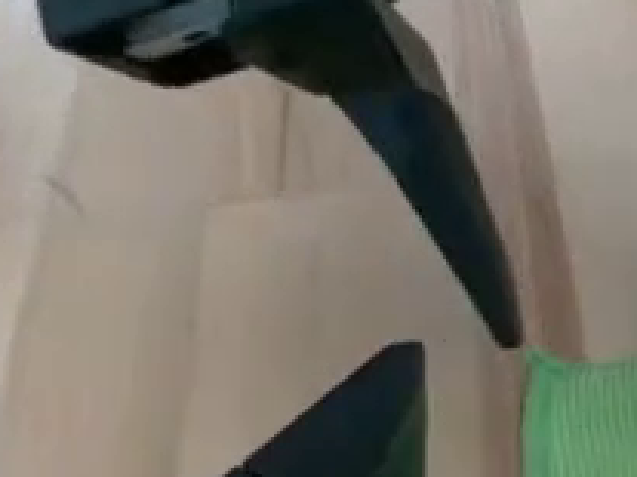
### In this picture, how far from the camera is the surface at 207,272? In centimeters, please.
26.4 cm

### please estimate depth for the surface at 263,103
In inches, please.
11.8 in

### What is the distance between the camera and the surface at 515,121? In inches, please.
10.8 in

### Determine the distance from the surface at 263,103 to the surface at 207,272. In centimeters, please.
6.2 cm

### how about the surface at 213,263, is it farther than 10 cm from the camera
yes

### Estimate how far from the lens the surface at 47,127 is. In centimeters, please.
31.2 cm

